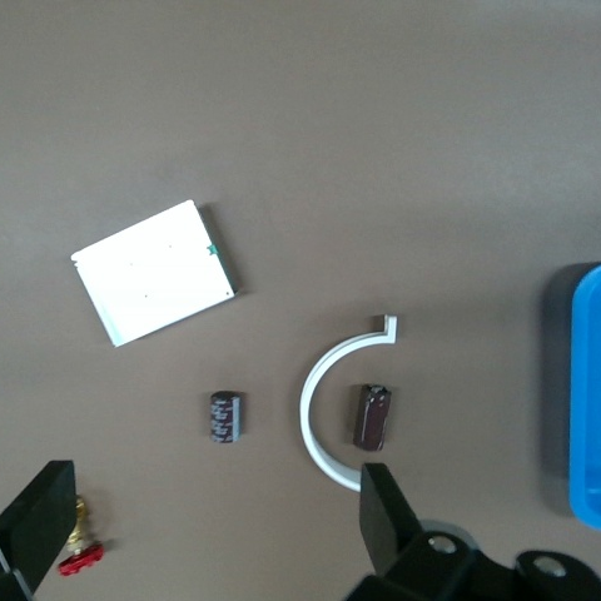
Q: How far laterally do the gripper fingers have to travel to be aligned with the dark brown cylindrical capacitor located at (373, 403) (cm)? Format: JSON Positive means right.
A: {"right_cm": 13.3}
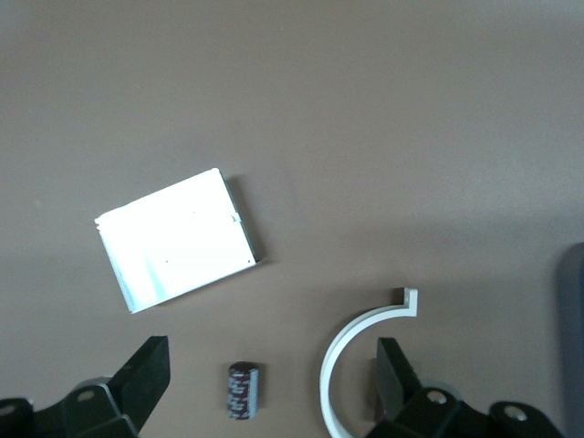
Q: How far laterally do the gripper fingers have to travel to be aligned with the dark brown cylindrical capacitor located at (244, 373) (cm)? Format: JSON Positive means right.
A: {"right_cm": -3.9}
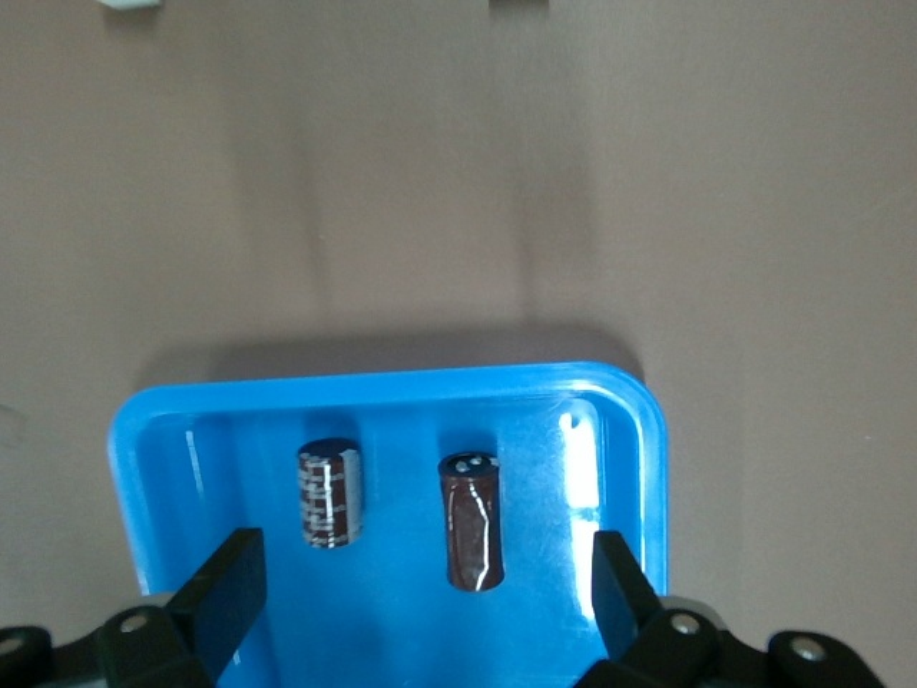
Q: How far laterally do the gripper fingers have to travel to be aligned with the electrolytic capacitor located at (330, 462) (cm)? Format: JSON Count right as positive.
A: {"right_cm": -5.2}
